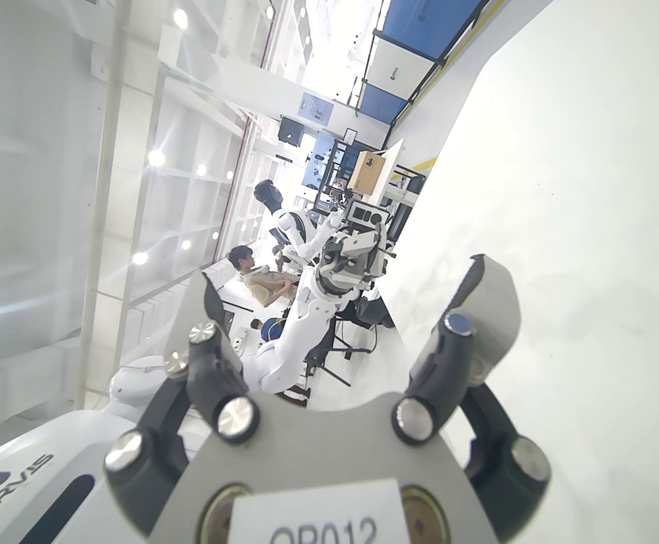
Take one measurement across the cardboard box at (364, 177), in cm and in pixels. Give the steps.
Physical span ≈ 33.1 cm
Opposite edges: (359, 192), (373, 153)
Span in pixels = √((373 - 359)² + (192 - 153)²) = 41 px
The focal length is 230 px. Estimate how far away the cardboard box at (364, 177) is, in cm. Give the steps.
Depth = focal length × physical span / span in pixels = 230 × 33.1 / 41 = 185.7 cm
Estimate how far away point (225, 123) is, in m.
4.293
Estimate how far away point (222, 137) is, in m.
4.444
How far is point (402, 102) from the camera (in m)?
4.182
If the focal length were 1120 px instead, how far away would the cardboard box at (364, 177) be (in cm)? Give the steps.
Depth = focal length × physical span / span in pixels = 1120 × 33.1 / 41 = 904.2 cm
